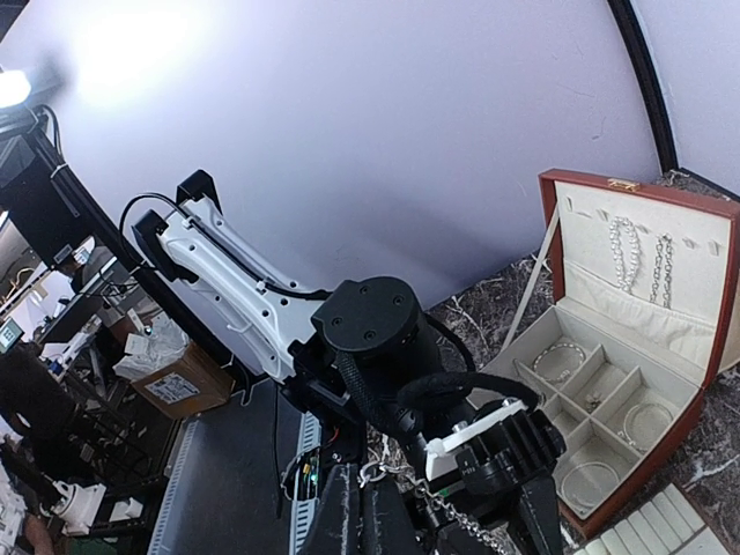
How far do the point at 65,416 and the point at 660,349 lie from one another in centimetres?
288.8

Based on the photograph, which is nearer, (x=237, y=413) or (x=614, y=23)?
(x=614, y=23)

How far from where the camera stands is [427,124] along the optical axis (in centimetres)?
60.0

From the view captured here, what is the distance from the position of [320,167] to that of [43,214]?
23.04 inches

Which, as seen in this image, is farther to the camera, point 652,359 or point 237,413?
point 237,413

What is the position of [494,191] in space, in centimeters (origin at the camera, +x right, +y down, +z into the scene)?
(23.7, -15.3, 65.9)

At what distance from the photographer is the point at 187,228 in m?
0.338

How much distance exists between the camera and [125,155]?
1.965ft

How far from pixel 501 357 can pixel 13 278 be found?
4295mm

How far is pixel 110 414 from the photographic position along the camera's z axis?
2.797 metres

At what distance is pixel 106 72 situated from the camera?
1.701ft

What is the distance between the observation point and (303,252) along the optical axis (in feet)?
2.324

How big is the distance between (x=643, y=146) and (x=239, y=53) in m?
0.754

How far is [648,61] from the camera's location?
1.649 ft

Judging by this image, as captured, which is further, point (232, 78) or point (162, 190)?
point (162, 190)

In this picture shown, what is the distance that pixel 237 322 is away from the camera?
17.88 inches

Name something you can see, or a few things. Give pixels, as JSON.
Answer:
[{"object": "chain", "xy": [441, 504]}]

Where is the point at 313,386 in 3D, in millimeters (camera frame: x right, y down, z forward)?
(-36, 87, 310)
